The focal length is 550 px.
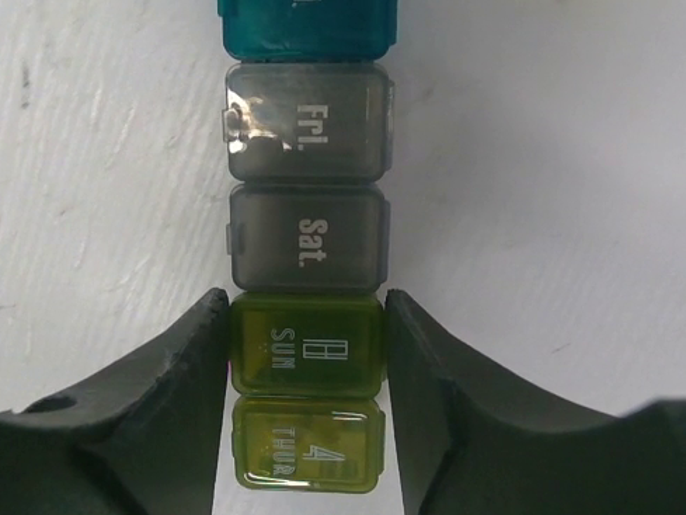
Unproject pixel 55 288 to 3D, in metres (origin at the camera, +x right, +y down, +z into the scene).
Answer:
(-0.088, 0.009, 0.162)

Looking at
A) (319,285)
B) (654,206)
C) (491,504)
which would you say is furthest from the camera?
(654,206)

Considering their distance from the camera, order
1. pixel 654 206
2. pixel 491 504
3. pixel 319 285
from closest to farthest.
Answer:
1. pixel 491 504
2. pixel 319 285
3. pixel 654 206

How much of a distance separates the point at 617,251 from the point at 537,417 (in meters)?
0.110

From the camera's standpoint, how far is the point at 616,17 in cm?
14.3

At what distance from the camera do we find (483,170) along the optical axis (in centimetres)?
15.4

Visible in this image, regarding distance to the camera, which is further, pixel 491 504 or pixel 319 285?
pixel 319 285

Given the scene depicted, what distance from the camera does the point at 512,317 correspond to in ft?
0.545

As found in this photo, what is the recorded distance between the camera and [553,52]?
0.145 meters

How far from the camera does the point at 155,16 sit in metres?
0.141

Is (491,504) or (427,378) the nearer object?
(491,504)

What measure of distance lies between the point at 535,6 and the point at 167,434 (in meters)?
0.135

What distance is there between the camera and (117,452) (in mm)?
60

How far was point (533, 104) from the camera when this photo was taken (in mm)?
149

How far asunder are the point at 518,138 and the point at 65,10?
0.128 metres

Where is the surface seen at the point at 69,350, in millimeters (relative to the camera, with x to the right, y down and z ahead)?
(-86, 29, 168)

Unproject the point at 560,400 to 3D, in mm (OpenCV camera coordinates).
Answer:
(31, 20, 79)

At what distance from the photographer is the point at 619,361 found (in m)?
0.170

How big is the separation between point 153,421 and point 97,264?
0.101m

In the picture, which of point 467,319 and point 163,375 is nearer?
point 163,375

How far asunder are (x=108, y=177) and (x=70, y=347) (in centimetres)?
5.6

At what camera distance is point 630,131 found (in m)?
0.151

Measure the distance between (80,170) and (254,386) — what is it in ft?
0.260
